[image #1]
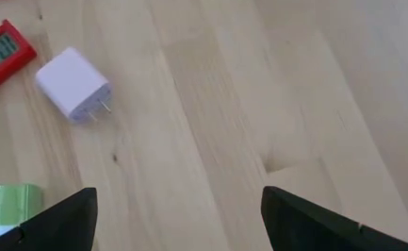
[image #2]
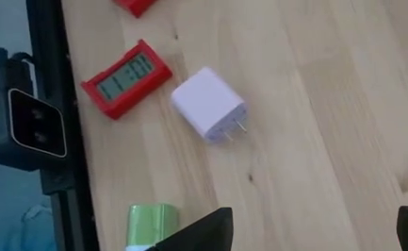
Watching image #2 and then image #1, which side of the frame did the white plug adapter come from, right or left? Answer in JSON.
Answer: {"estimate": "right"}
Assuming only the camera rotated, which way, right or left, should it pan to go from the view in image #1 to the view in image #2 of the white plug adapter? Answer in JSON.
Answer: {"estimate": "left"}
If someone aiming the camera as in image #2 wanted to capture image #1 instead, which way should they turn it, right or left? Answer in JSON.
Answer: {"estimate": "right"}
